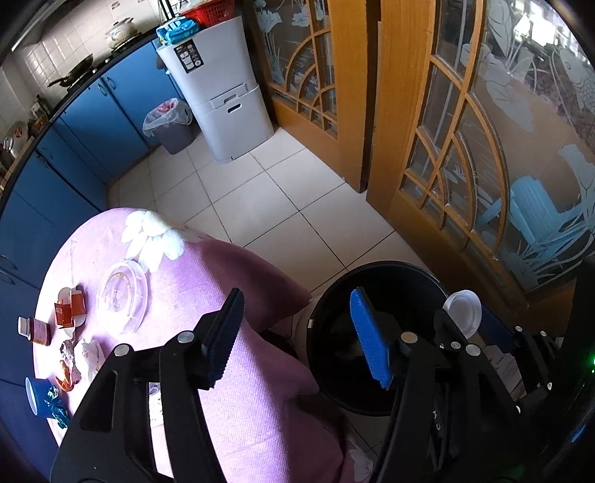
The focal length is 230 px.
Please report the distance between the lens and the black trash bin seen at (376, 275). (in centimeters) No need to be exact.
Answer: 31 centimeters
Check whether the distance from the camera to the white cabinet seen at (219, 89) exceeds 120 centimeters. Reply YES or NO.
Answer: NO
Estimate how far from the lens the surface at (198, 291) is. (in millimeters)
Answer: 179 millimeters
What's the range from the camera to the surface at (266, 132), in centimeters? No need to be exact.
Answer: 110 centimeters
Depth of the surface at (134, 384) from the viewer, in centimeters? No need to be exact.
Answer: 5 centimeters
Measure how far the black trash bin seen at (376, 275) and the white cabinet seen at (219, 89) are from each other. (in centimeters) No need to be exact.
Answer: 95 centimeters
